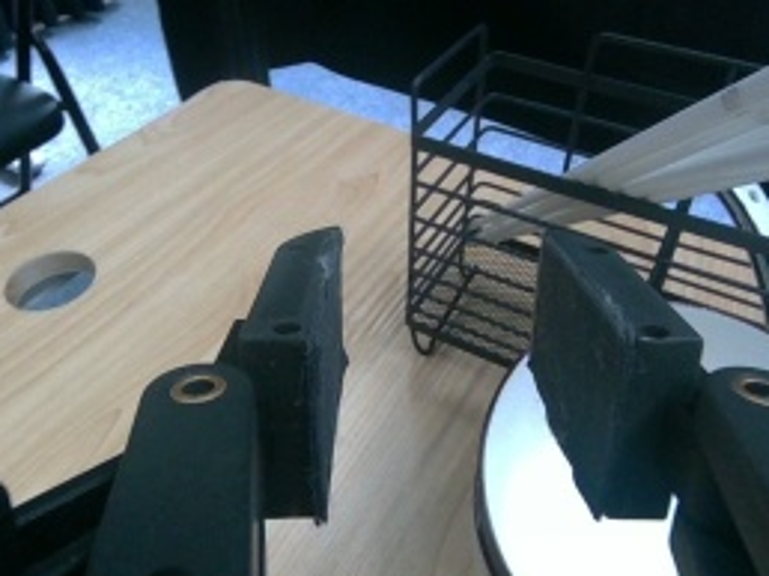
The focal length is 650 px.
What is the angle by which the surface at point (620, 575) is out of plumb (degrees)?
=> 85
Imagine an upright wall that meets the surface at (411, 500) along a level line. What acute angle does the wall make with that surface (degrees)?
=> 90
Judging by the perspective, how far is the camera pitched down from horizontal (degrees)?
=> 44
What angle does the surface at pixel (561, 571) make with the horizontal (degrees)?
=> 17
